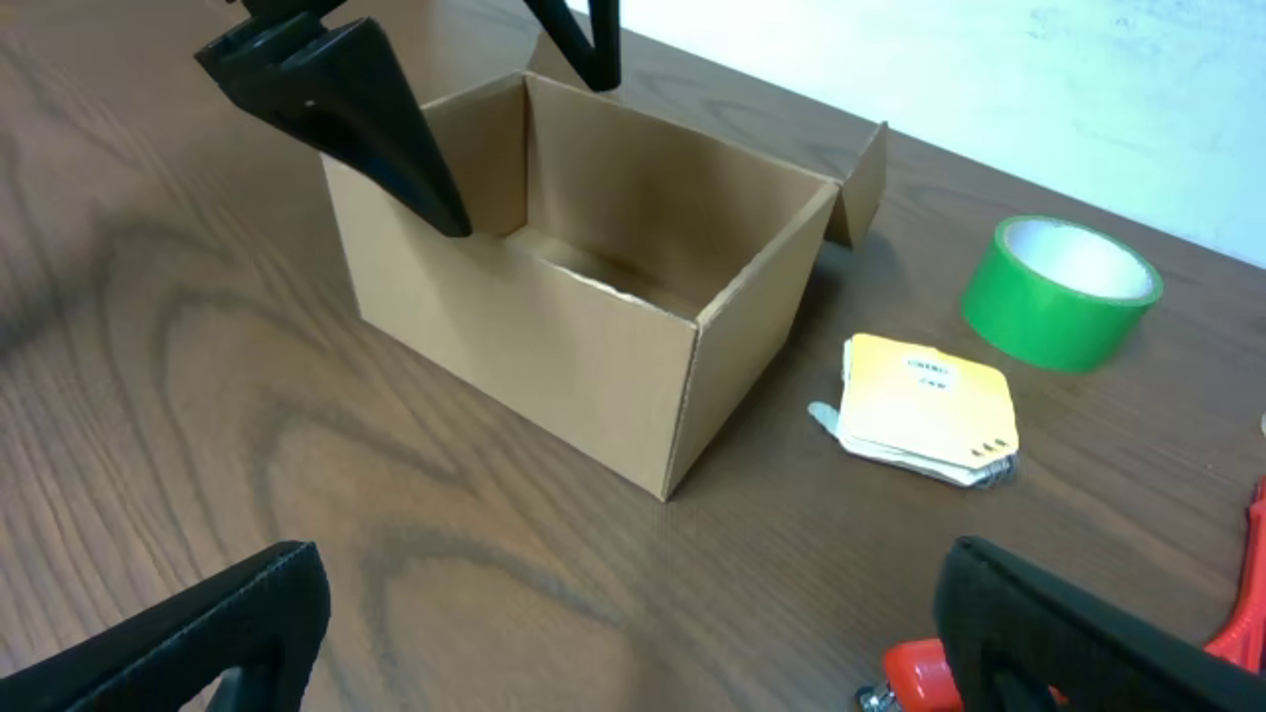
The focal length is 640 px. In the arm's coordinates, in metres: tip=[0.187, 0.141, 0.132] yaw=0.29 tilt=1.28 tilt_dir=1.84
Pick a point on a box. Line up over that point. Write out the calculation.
Box: pixel (604, 309)
Where the gripper would land: below the picture
Error right in the picture: about -0.006 m
Error up in the picture: about 0.138 m
Picture right, in the arm's axes = (cos(yaw), sin(yaw)) = (cos(0.29), sin(0.29)) = (0.958, 0.286)
Picture up, in the arm's axes = (-sin(yaw), cos(yaw)) = (-0.286, 0.958)
Move = error right * picture right + error up * picture up = -0.006 * (0.958, 0.286) + 0.138 * (-0.286, 0.958) = (-0.045, 0.130) m
Goal = tip + move = (0.187, 0.141) + (-0.045, 0.130) = (0.142, 0.271) m
Length of the move = sqrt((-0.045)^2 + 0.130^2) = 0.138 m
Lined up before the move (within 0.02 m)? 0.138 >= 0.02, so no
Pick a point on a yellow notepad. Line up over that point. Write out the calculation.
Yellow notepad: pixel (924, 418)
Where the gripper would land: below the picture
Error right in the picture: about 0.147 m
Error up in the picture: about 0.159 m
Picture right, in the arm's axes = (cos(yaw), sin(yaw)) = (cos(0.29), sin(0.29)) = (0.958, 0.286)
Picture up, in the arm's axes = (-sin(yaw), cos(yaw)) = (-0.286, 0.958)
Move = error right * picture right + error up * picture up = 0.147 * (0.958, 0.286) + 0.159 * (-0.286, 0.958) = (0.095, 0.194) m
Goal = tip + move = (0.187, 0.141) + (0.095, 0.194) = (0.282, 0.335) m
Length of the move = sqrt(0.095^2 + 0.194^2) = 0.216 m
Lined up before the move (within 0.02 m)? 0.216 >= 0.02, so no
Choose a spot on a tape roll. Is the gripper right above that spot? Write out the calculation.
Tape roll: pixel (1065, 287)
Where the gripper would land: below the picture
Error right in the picture: about 0.235 m
Error up in the picture: about 0.229 m
Picture right, in the arm's axes = (cos(yaw), sin(yaw)) = (cos(0.29), sin(0.29)) = (0.958, 0.286)
Picture up, in the arm's axes = (-sin(yaw), cos(yaw)) = (-0.286, 0.958)
Move = error right * picture right + error up * picture up = 0.235 * (0.958, 0.286) + 0.229 * (-0.286, 0.958) = (0.160, 0.287) m
Goal = tip + move = (0.187, 0.141) + (0.160, 0.287) = (0.347, 0.428) m
Length of the move = sqrt(0.160^2 + 0.287^2) = 0.329 m
Lined up (within 0.02 m)? 0.329 >= 0.02, so no
